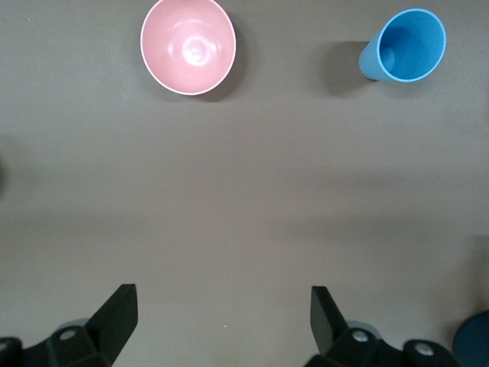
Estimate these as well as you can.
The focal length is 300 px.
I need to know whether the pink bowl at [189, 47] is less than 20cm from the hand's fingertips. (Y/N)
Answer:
N
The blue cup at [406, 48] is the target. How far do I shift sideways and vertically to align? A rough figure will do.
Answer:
Right: 24cm, then up: 22cm
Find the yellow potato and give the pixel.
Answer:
I can't find the yellow potato in this picture.
